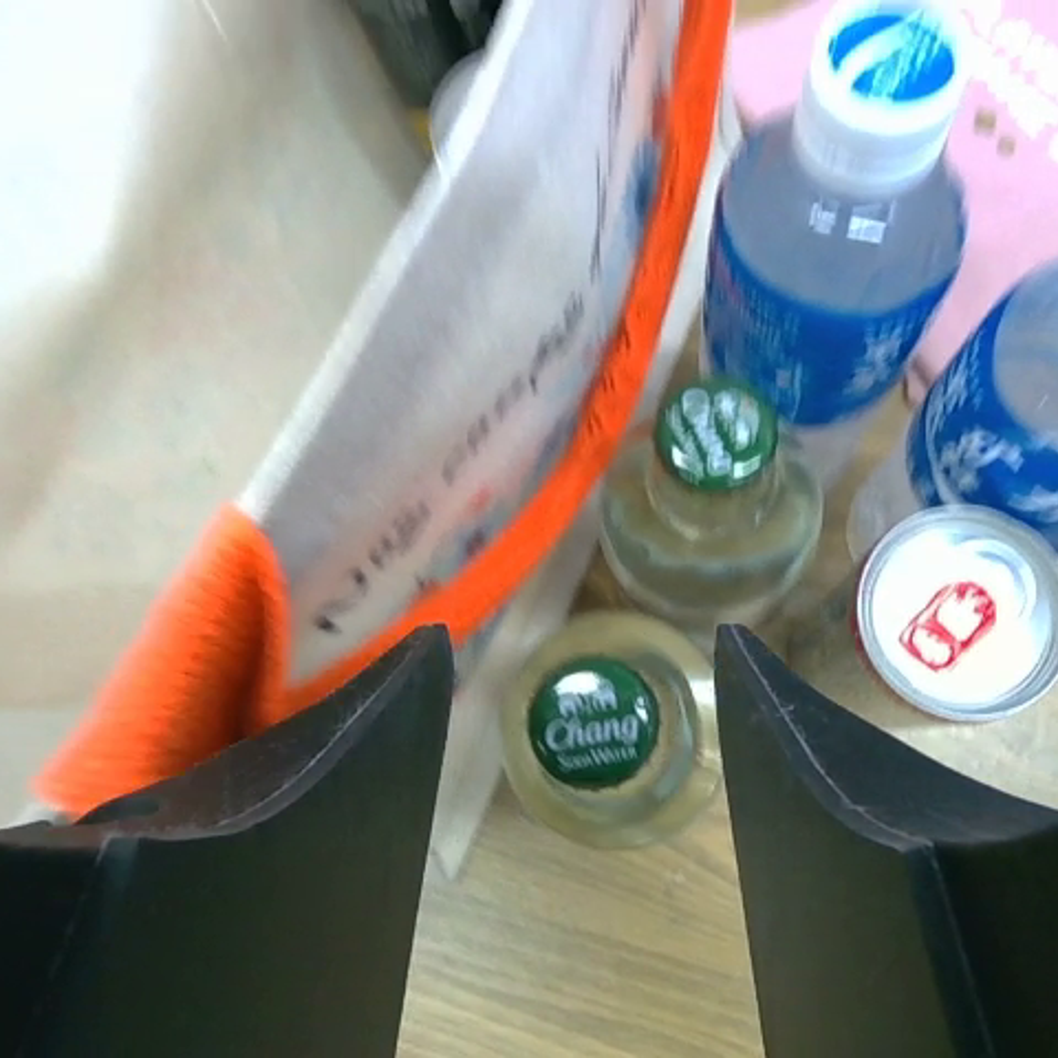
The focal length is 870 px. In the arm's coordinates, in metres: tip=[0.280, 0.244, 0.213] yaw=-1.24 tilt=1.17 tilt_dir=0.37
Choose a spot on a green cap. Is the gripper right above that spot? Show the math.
Green cap: pixel (591, 721)
Spot straight below the gripper: (599, 671)
Offset right in the picture ≈ -0.001 m
Offset up in the picture ≈ -0.010 m
Picture right, in the arm's axes = (cos(yaw), sin(yaw)) = (cos(-1.24), sin(-1.24)) = (0.325, -0.946)
Picture up, in the arm's axes = (-sin(yaw), cos(yaw)) = (0.946, 0.325)
Move = offset right * picture right + offset up * picture up = -0.001 * (0.325, -0.946) + (-0.010) * (0.946, 0.325) = (-0.010, -0.002) m
New position = tip + move = (0.280, 0.244) + (-0.010, -0.002) = (0.270, 0.242) m
Length of the move = sqrt((-0.010)^2 + (-0.002)^2) = 0.010 m
Lined up (within 0.02 m)? 0.010 < 0.02, so yes
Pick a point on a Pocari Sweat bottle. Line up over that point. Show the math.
Pocari Sweat bottle: pixel (840, 221)
Spot straight below the gripper: (599, 671)
Offset right in the picture ≈ 0.055 m
Offset up in the picture ≈ 0.093 m
Picture right, in the arm's axes = (cos(yaw), sin(yaw)) = (cos(-1.24), sin(-1.24)) = (0.325, -0.946)
Picture up, in the arm's axes = (-sin(yaw), cos(yaw)) = (0.946, 0.325)
Move = offset right * picture right + offset up * picture up = 0.055 * (0.325, -0.946) + 0.093 * (0.946, 0.325) = (0.106, -0.022) m
New position = tip + move = (0.280, 0.244) + (0.106, -0.022) = (0.386, 0.222) m
Length of the move = sqrt(0.106^2 + (-0.022)^2) = 0.108 m
Lined up before the move (within 0.02 m)? 0.108 >= 0.02, so no
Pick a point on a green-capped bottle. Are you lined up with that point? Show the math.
Green-capped bottle: pixel (713, 512)
Spot straight below the gripper: (599, 671)
Offset right in the picture ≈ 0.026 m
Offset up in the picture ≈ 0.038 m
Picture right, in the arm's axes = (cos(yaw), sin(yaw)) = (cos(-1.24), sin(-1.24)) = (0.325, -0.946)
Picture up, in the arm's axes = (-sin(yaw), cos(yaw)) = (0.946, 0.325)
Move = offset right * picture right + offset up * picture up = 0.026 * (0.325, -0.946) + 0.038 * (0.946, 0.325) = (0.044, -0.012) m
New position = tip + move = (0.280, 0.244) + (0.044, -0.012) = (0.324, 0.232) m
Length of the move = sqrt(0.044^2 + (-0.012)^2) = 0.046 m
Lined up (within 0.02 m)? 0.046 >= 0.02, so no
